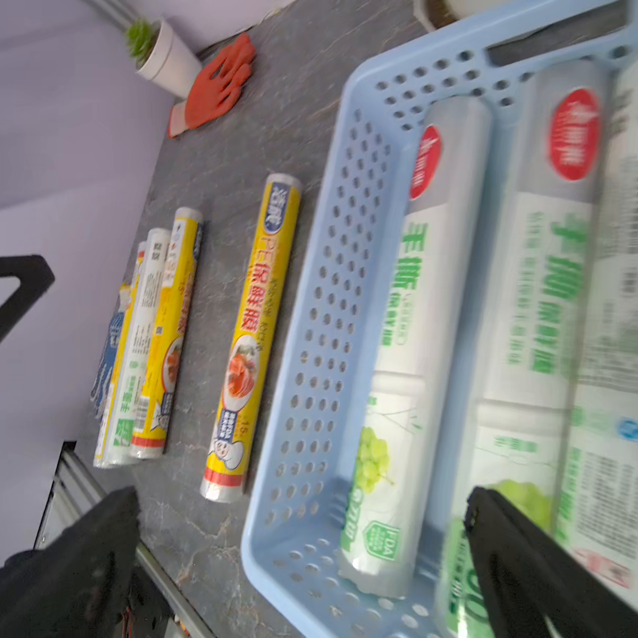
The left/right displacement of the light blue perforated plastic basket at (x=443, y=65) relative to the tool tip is 9.4 cm to the right.
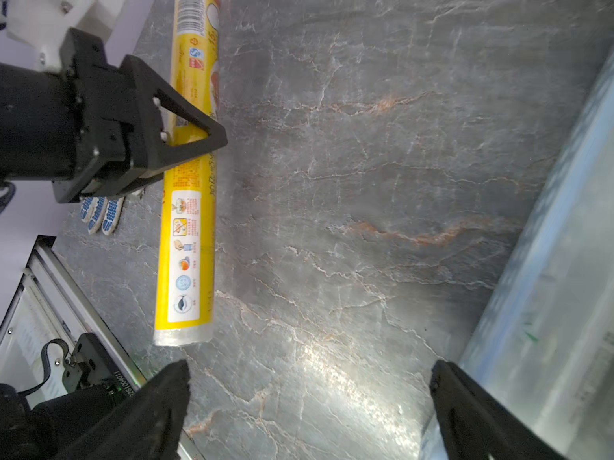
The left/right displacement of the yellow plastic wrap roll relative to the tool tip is 8.9 cm to the left.
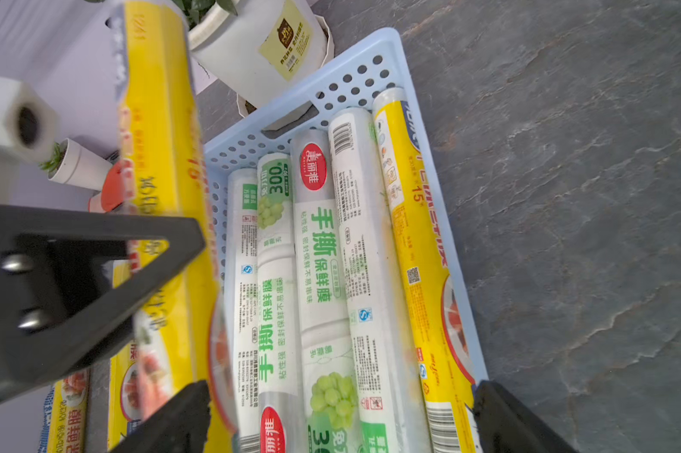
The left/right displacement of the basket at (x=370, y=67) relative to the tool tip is 2.5 cm to the right.
